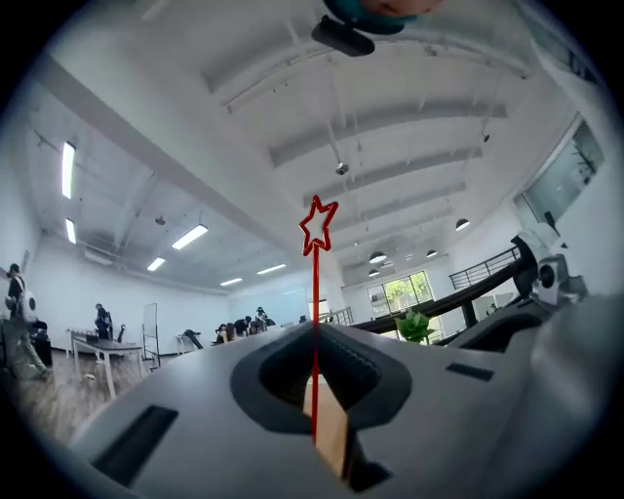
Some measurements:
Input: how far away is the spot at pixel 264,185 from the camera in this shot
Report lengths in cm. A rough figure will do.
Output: 192
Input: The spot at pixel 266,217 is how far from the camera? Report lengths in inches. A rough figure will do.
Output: 70
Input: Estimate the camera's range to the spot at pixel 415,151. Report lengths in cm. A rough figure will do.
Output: 256
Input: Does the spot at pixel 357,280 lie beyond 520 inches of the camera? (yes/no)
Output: No
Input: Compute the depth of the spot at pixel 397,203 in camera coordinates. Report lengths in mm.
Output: 4226
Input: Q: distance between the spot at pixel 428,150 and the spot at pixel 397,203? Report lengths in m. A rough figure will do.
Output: 1.90
